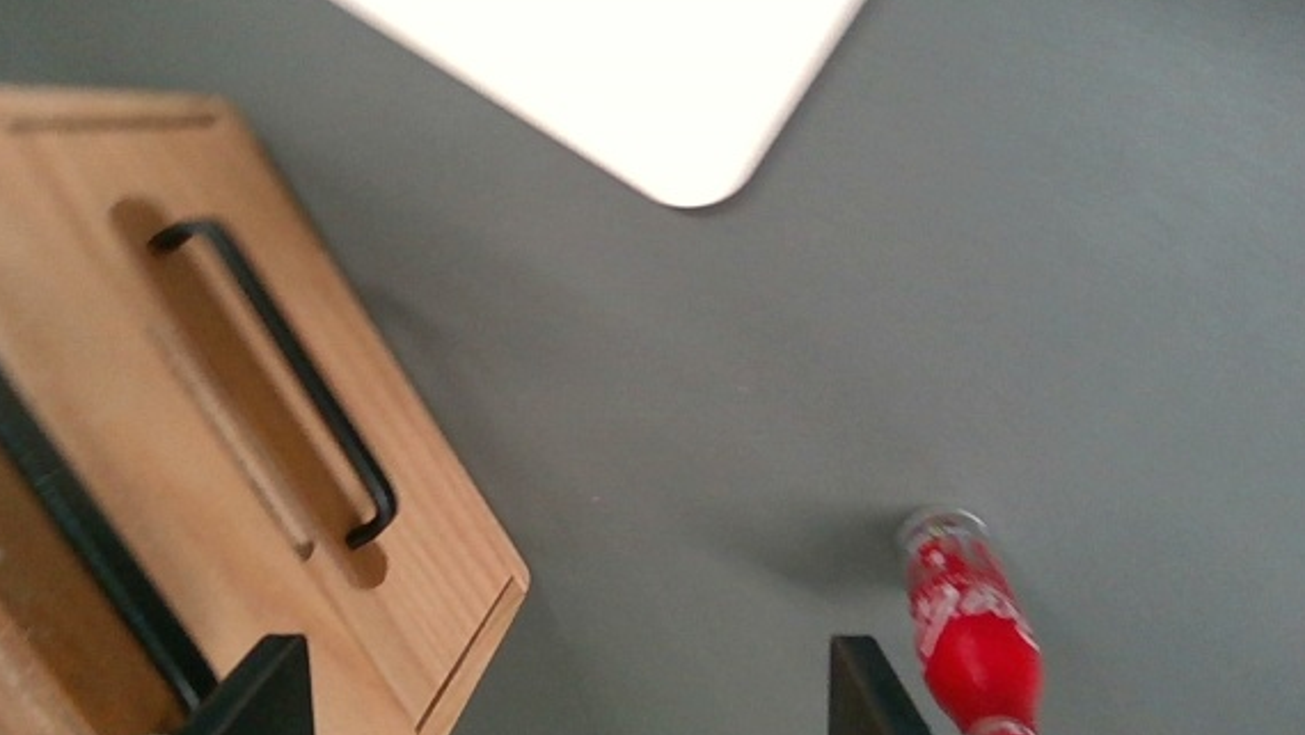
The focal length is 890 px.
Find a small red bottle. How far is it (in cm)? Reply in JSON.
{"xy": [978, 649], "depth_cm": 38.1}
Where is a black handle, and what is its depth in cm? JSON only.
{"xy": [204, 225], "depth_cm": 39.8}
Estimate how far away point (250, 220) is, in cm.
47.8
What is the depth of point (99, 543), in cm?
26.1
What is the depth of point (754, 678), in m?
0.55
